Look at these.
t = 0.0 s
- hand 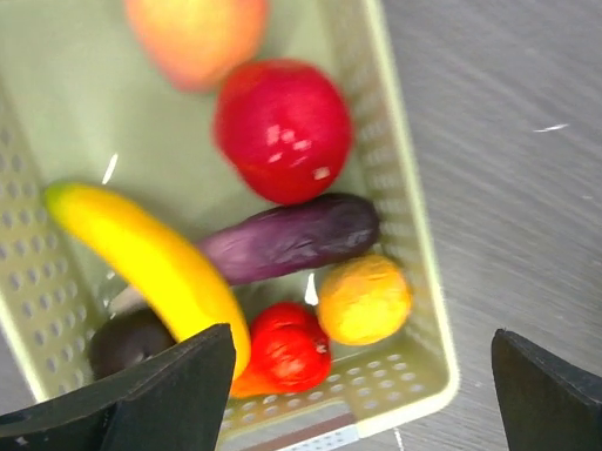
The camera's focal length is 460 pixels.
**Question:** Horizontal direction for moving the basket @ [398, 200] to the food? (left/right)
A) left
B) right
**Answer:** A

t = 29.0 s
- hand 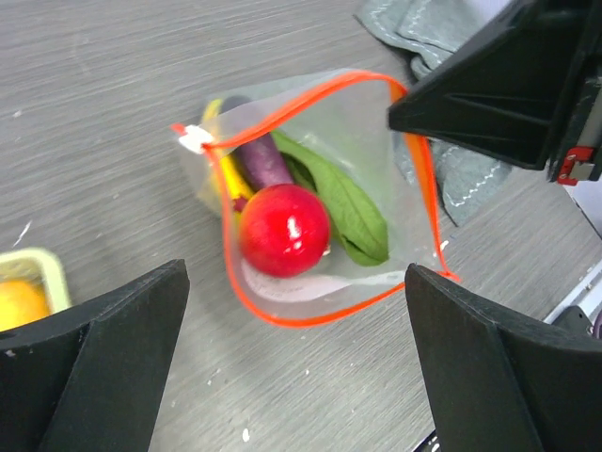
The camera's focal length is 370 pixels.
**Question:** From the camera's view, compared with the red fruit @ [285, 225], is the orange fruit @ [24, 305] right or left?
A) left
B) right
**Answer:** A

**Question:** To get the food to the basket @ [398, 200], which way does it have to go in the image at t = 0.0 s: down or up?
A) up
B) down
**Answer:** B

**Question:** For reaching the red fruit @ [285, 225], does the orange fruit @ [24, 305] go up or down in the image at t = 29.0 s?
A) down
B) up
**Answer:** B

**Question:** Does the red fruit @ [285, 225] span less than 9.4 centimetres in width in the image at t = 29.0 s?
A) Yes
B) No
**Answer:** A

